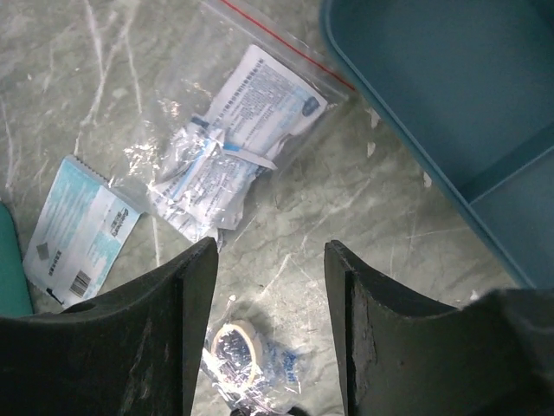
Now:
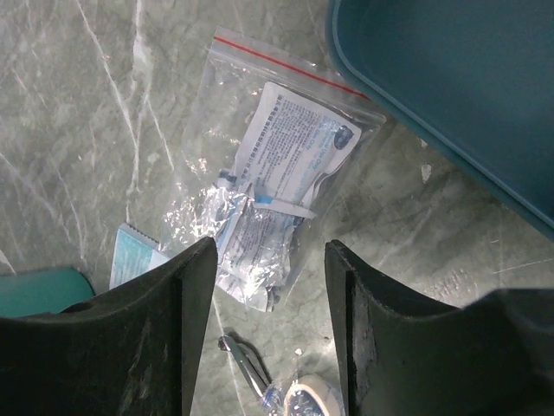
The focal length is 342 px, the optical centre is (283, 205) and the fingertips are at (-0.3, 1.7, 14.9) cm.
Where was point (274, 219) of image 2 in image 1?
[239, 165]
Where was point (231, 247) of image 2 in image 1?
[192, 187]
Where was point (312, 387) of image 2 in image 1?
[243, 328]
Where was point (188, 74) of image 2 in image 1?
[175, 20]
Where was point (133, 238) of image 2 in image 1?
[80, 171]
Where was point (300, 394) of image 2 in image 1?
[231, 333]
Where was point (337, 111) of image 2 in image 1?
[309, 83]
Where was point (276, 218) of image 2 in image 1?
[241, 165]
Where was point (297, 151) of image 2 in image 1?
[269, 110]
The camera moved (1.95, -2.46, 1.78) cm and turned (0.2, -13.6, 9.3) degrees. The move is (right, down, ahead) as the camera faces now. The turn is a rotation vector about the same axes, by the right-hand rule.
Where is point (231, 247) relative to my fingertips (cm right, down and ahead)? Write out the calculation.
Same point in image 1: (192, 187)
Lens distortion: small
With the camera's turn undone = (192, 187) rotated by (-0.2, 13.6, -9.3) degrees = (273, 197)
Parallax in y = 197 - 247 = -50 px
Pixels from centre = 197 - 205 = -8 px
Depth = (focal length * move down - pixels from centre * move ahead) / parallax = (342 * (-2.46) - (-8) * 1.78) / (-50) = (-841.32 - (-14.24)) / (-50) = -827.08 / (-50) = 16.5 cm
Right of the camera = (x - centre x) * depth / focal length = (231 - 283) * 16.5 / 342 = -2.5 cm
Down from the camera = (y - centre y) * depth / focal length = (247 - 205) * 16.5 / 342 = 2.0 cm
From the fingertips = (right, down, depth) - fingertips = (-2.5, 2.0, 16.5) - (-0.3, 1.7, 14.9) = (-2.2, 0.3, 1.6) cm
Between the fingers? maybe
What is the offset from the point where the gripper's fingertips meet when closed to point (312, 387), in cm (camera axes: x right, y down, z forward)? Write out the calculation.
Same point in image 1: (243, 328)
Lens distortion: small
With the camera's turn undone = (243, 328) rotated by (-0.2, 13.6, -9.3) degrees = (345, 329)
Parallax in y = 329 - 387 = -58 px
Pixels from centre = 329 - 205 = 124 px
Depth = (focal length * move down - pixels from centre * move ahead) / parallax = (342 * (-2.46) - 124 * 1.78) / (-58) = (-841.32 - 220.72) / (-58) = -1062.04 / (-58) = 18.3 cm
Right of the camera ≈ 1.6 cm
Down from the camera ≈ 9.9 cm
From the fingertips = (right, down, depth) - fingertips = (1.6, 9.9, 18.3) - (-0.3, 1.7, 14.9) = (1.9, 8.2, 3.4) cm
Between the fingers? no
